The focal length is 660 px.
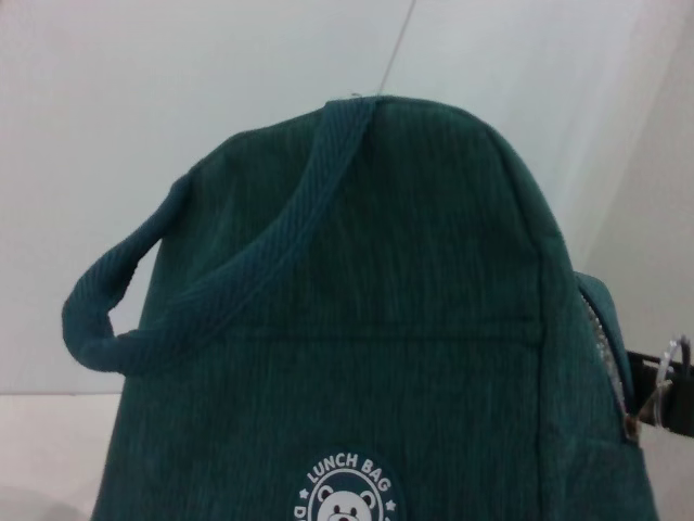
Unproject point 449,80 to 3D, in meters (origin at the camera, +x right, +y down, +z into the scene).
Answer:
(0.122, -0.203, 0.738)

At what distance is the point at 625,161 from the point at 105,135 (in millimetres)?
1219

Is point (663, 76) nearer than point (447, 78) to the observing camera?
No

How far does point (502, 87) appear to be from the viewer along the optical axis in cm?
84.3

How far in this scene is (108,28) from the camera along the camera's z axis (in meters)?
0.408

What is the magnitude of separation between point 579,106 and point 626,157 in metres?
0.382

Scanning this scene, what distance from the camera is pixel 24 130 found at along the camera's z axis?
390 millimetres

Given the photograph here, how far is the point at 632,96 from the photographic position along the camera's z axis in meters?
1.276

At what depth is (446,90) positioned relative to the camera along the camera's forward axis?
73.9cm

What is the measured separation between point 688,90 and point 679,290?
16.50 inches

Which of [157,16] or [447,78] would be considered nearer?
[157,16]

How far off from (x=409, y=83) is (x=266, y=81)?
0.672 ft

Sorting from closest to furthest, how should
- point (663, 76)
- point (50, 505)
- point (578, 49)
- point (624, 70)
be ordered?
1. point (50, 505)
2. point (578, 49)
3. point (624, 70)
4. point (663, 76)

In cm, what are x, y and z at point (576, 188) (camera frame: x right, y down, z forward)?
(42.6, -13.6, 119.9)

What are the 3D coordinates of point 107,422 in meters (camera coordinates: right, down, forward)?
(-0.160, 0.110, 0.459)

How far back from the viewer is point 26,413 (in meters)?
0.425

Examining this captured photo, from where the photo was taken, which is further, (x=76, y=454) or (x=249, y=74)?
(x=249, y=74)

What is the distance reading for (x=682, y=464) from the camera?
4.132 ft

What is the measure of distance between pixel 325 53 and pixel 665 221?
1.044 m

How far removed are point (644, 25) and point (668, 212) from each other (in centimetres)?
38.2

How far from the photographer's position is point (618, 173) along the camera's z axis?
1.382 meters

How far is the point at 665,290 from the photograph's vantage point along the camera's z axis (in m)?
1.331

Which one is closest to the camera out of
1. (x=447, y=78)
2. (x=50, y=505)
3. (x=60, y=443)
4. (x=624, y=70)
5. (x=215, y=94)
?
(x=50, y=505)
